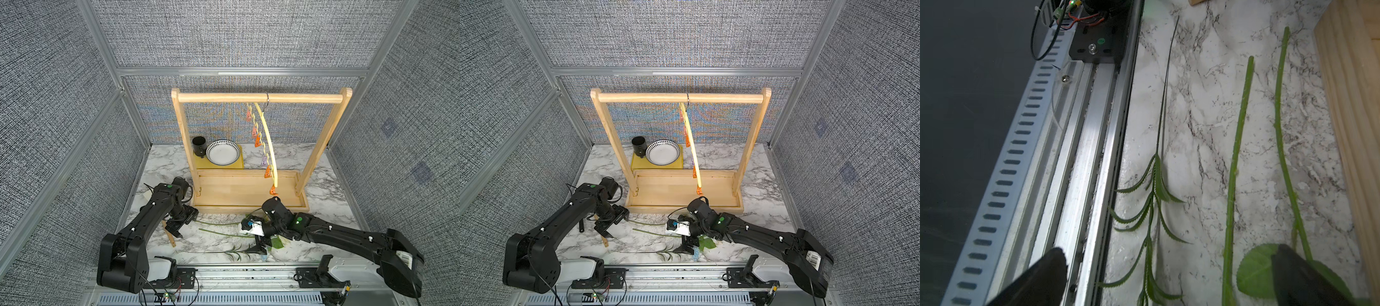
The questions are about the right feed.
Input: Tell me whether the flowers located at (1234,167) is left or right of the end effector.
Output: right
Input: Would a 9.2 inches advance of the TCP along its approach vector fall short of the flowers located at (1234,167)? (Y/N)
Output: N
